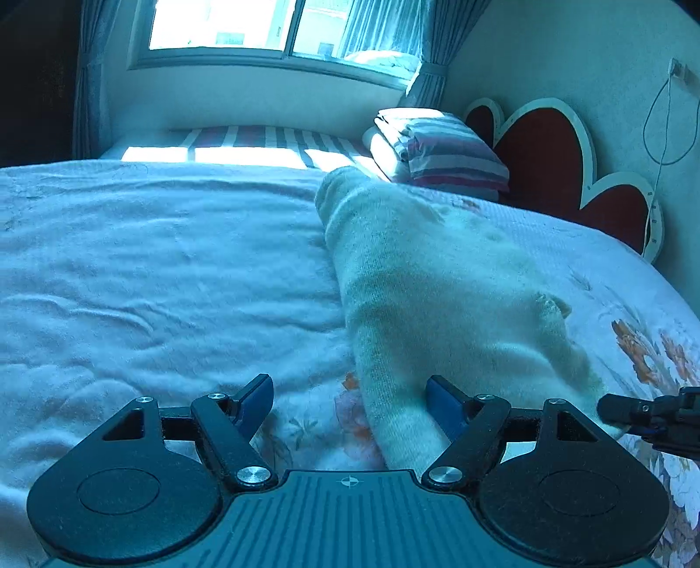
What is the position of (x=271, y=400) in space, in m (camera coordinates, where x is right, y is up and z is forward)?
(-0.034, -0.042, 0.135)

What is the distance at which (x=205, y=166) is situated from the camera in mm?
365

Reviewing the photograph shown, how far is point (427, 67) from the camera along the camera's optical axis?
144.1cm

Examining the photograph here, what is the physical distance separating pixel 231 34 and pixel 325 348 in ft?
6.307

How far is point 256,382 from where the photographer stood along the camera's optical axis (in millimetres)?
126

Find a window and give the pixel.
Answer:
(271, 26)

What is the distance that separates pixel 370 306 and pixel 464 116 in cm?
203.0

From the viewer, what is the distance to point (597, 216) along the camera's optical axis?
3.174 ft

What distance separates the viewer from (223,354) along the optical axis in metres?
0.179

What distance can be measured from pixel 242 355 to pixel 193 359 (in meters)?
0.029

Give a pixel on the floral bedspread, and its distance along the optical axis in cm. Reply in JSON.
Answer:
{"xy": [153, 271], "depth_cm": 21.2}

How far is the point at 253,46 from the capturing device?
1.325 m

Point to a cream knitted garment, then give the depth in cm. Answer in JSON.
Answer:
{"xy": [438, 288], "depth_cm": 18.9}

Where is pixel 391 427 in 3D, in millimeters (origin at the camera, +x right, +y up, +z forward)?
(19, -56, 142)

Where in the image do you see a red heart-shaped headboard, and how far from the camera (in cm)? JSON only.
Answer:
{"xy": [547, 153], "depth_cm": 117.6}

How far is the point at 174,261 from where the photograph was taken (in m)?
0.225

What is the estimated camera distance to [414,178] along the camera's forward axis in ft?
3.953

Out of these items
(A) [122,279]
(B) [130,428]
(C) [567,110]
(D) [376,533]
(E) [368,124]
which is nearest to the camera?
(D) [376,533]

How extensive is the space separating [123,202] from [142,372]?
0.715 feet

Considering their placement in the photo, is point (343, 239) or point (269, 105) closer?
point (343, 239)

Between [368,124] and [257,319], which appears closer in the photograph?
[257,319]

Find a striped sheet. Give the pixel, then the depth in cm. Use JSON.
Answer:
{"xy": [245, 144], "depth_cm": 131.8}
